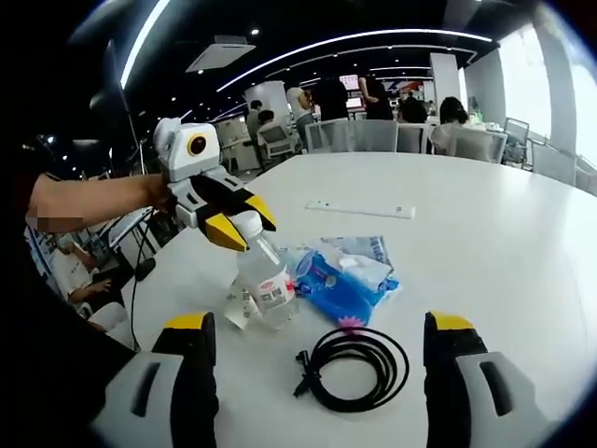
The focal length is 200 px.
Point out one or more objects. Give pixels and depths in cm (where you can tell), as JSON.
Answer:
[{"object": "white ruler", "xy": [360, 208], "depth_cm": 52.5}, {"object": "coiled black cable", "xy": [358, 371]}, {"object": "white table", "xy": [485, 244]}]

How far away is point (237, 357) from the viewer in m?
0.24

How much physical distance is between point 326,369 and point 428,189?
1.859ft

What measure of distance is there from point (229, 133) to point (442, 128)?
5216 millimetres

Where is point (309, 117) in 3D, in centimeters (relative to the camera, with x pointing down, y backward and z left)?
(-147.2, -231.8, 5.5)

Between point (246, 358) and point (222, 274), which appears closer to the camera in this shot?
point (246, 358)

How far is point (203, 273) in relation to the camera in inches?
16.80

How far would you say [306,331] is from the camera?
265 mm

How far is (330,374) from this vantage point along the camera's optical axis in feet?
0.66

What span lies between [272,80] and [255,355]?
6122mm

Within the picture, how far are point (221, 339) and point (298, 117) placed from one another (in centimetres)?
272.0

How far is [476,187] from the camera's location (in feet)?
1.65

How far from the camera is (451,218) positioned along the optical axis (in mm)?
401

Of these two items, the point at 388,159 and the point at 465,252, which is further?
the point at 388,159

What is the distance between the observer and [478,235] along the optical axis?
33.1 cm

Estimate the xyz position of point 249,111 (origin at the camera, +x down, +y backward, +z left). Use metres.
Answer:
(-2.252, -3.178, 1.230)

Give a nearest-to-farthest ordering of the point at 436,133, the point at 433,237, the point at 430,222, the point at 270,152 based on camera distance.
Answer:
the point at 433,237 → the point at 430,222 → the point at 436,133 → the point at 270,152

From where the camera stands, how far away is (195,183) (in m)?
0.21
